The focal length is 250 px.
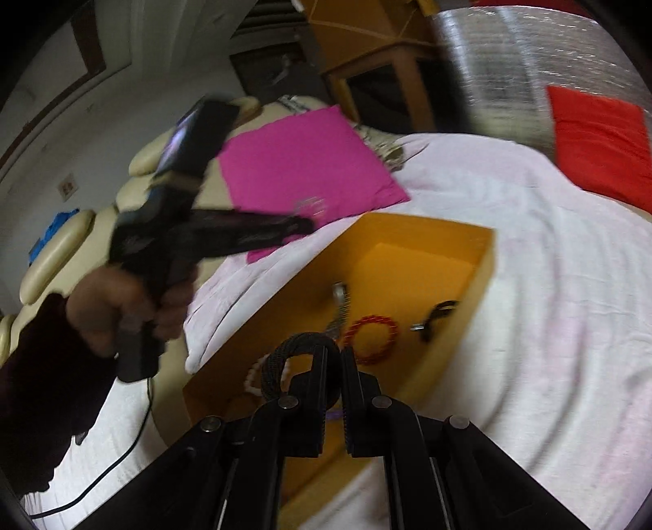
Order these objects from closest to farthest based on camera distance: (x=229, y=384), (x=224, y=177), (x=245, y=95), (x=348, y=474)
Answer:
(x=348, y=474) < (x=229, y=384) < (x=224, y=177) < (x=245, y=95)

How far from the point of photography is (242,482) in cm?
4.4

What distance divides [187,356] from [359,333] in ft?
1.26

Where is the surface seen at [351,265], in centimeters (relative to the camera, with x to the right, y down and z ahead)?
(3.2, -3.2, 37.2)

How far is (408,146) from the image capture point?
59.3cm

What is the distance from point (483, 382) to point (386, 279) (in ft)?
0.61

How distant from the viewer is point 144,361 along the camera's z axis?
0.487ft

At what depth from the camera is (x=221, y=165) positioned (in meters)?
0.55

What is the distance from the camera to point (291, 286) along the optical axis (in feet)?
1.03

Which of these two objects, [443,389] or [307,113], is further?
[307,113]

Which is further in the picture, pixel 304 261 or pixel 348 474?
pixel 304 261

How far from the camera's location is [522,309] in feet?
0.71

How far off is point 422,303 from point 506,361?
4.66 inches

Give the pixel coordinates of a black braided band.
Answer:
(282, 356)

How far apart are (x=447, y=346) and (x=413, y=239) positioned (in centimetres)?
18.7

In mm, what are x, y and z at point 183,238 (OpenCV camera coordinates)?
(-78, -26, 116)

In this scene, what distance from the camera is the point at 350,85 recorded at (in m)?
0.81

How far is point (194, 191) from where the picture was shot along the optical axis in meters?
0.12
